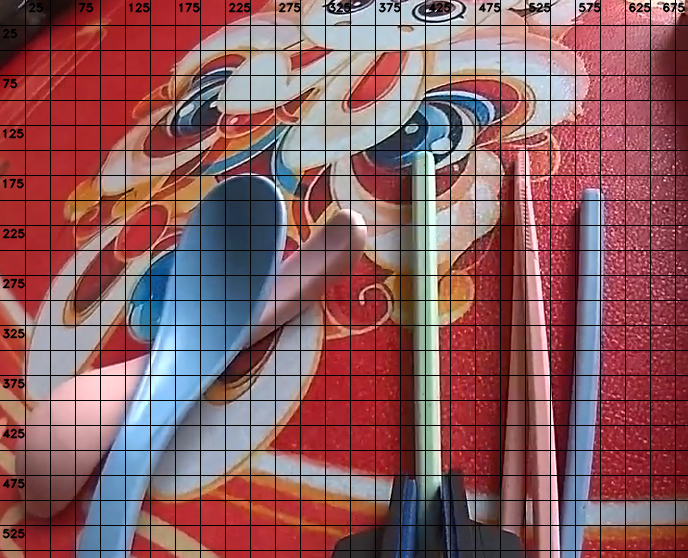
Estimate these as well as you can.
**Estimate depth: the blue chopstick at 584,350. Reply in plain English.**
The blue chopstick at 584,350 sits 12.2 cm from the camera.

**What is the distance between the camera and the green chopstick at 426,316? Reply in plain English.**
In camera coordinates, the green chopstick at 426,316 has a depth of 14.3 cm.

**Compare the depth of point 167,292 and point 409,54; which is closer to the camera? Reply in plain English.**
From the camera's viewpoint, the closer of point 167,292 and point 409,54 is point 167,292.

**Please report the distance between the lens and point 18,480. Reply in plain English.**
The depth of point 18,480 is 14.1 cm.

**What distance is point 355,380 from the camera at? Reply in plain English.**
The camera sees point 355,380 at a depth of 14.1 cm.

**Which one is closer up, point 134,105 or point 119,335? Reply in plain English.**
Between point 134,105 and point 119,335, the lens is nearest to point 119,335.

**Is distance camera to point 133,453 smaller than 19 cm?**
yes

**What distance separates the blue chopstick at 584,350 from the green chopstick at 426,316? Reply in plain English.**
The real-world distance between the blue chopstick at 584,350 and the green chopstick at 426,316 is approximately 4.4 cm.

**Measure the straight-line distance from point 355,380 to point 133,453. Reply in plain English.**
The direct distance between point 355,380 and point 133,453 works out to 6.3 cm.

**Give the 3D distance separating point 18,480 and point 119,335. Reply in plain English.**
The estimated distance from point 119,335 to point 18,480 is 6.2 cm.

